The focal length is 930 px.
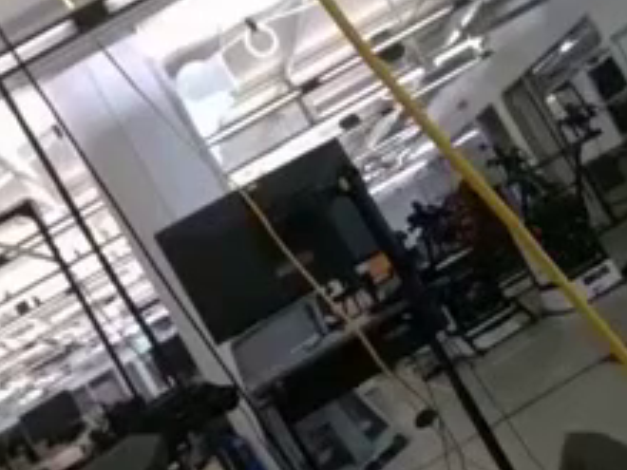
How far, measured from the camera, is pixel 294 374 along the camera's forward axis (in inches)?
100.51

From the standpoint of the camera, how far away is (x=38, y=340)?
361.4 cm

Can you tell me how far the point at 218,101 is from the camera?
462.5 centimetres

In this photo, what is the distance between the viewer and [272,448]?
8.689 feet

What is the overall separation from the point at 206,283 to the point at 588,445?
240.7 cm

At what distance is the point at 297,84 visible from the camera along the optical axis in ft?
15.356

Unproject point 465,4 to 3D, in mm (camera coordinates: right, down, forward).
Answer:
(813, -1235, 5127)

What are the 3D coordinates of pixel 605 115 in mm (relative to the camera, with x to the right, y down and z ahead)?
(1583, -642, 5160)

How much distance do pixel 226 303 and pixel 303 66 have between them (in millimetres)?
2508

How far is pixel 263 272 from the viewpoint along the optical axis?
2.476m

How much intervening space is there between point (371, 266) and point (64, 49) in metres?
1.781

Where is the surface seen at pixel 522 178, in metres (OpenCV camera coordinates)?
(1.110, -0.295, 5.018)

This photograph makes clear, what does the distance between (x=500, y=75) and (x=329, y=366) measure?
307.3cm

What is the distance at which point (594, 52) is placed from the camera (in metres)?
5.215

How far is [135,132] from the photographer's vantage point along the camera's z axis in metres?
3.880

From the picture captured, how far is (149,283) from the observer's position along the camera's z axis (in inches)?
126.73
